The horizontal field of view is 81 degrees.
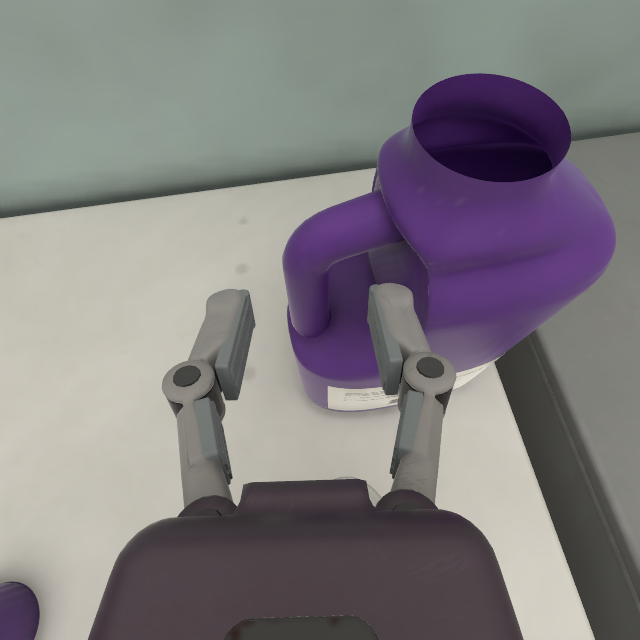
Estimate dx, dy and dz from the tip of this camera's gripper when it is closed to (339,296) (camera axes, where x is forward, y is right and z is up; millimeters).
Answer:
(121, 16, 16)

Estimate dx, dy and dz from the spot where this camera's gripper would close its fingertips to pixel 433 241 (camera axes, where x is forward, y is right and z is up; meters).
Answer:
(0.015, 0.044, 0.029)

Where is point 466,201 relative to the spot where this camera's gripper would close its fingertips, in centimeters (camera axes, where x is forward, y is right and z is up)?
(0.5, 5.2, 4.0)

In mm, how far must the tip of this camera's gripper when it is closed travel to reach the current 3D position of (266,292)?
275

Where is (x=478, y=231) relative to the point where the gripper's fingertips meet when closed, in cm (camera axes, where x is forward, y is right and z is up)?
(1.1, 5.8, 3.2)

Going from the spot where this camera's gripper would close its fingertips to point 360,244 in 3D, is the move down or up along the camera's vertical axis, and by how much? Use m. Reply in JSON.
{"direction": "up", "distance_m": 0.032}

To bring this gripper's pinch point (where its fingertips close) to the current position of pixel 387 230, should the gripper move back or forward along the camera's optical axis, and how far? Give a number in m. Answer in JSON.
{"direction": "forward", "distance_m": 0.032}

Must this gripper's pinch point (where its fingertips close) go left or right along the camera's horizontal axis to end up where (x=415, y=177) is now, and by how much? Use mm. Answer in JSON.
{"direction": "right", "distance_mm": 37}

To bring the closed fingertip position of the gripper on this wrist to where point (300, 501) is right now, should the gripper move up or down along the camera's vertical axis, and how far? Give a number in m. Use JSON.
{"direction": "down", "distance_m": 0.029}

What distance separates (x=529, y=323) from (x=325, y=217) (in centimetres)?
11.7

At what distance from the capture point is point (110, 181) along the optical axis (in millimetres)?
429

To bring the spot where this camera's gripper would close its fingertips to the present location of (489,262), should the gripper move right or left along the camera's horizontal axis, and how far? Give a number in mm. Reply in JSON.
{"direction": "right", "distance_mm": 68}

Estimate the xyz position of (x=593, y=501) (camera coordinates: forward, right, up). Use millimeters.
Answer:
(325, 236, -157)

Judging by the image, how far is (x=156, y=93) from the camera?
1.143ft

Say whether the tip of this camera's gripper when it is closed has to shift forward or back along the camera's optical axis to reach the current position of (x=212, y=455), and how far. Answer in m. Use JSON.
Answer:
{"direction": "back", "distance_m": 0.041}

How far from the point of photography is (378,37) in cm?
33.4

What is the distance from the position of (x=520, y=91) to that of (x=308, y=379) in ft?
0.643

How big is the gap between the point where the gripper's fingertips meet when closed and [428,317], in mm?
62

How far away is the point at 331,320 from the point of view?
23.7 cm

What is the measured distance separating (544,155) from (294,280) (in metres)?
0.144
